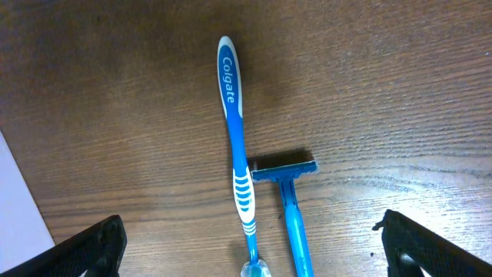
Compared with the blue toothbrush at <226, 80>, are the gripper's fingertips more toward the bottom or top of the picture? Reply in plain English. The gripper's fingertips are closer to the bottom edge than the blue toothbrush at <226, 80>.
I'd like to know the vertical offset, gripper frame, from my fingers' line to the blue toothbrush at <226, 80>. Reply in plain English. In the eye-in-hand camera, the up/down gap between the gripper's aim and the blue toothbrush at <226, 80> is 41 mm up.
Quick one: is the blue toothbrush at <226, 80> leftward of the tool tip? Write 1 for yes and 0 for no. 1
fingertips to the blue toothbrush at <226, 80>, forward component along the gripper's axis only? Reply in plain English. Counting only the direction the gripper points, the blue toothbrush at <226, 80> is ahead of the jaw tips by 75 mm.
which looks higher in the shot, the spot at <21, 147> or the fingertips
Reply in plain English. In the shot, the spot at <21, 147> appears higher than the fingertips.
